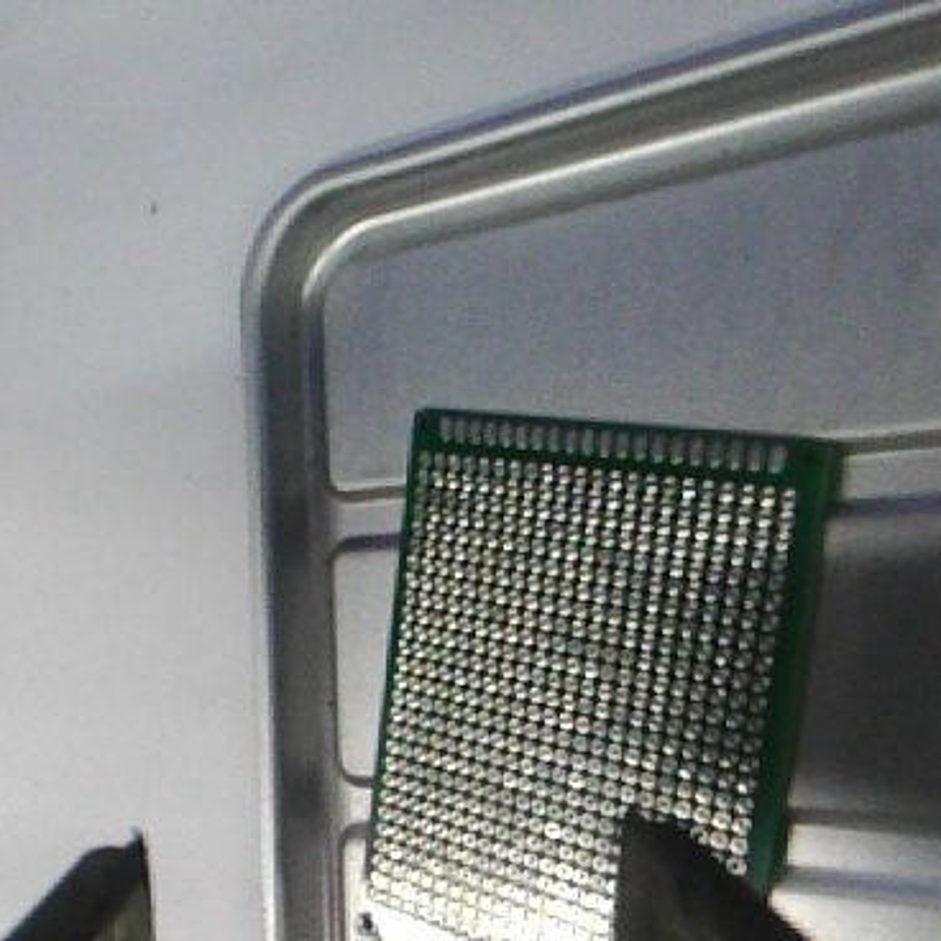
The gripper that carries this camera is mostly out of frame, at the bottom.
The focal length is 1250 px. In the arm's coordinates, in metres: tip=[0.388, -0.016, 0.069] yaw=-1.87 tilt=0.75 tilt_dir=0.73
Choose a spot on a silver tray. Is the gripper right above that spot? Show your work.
Silver tray: at (880, 231)
Where the gripper would land: (677, 816)
Error right in the image ≈ 0.028 m
Error up in the image ≈ 0.072 m
Image right, in the arm's axes = (cos(yaw), sin(yaw)) = (cos(-1.87), sin(-1.87)) = (-0.295, -0.956)
Image up, in the arm's axes = (-sin(yaw), cos(yaw)) = (0.956, -0.295)
Move = error right × image right + error up × image up = 0.028 × (-0.295, -0.956) + 0.072 × (0.956, -0.295) = (0.061, -0.048) m
Goal = tip + move = (0.388, -0.016) + (0.061, -0.048) = (0.449, -0.064) m
Distance to move = √(0.061² + (-0.048)²) = 0.078 m
Lined up (within 0.02 m)? 0.078 ≥ 0.02, so no
